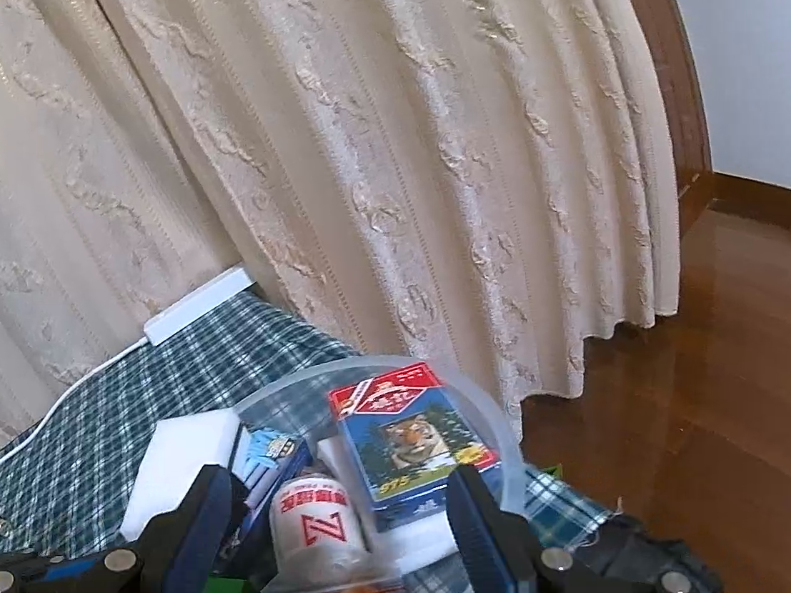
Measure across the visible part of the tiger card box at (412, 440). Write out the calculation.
True span ≈ 5.5 cm
Endpoints: (355, 462), (465, 420)
Span in pixels = √((465 - 355)² + (462 - 420)²) = 118 px
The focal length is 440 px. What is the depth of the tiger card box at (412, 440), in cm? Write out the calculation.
Distance = focal length · true span / span in pixels = 440 · 5.5 / 118 = 20.5 cm
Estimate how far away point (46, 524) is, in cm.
35.1
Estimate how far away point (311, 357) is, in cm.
38.8
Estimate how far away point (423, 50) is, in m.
0.526
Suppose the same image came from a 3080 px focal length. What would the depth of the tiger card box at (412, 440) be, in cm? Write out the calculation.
Distance = focal length · true span / span in pixels = 3080 · 5.5 / 118 = 143.6 cm
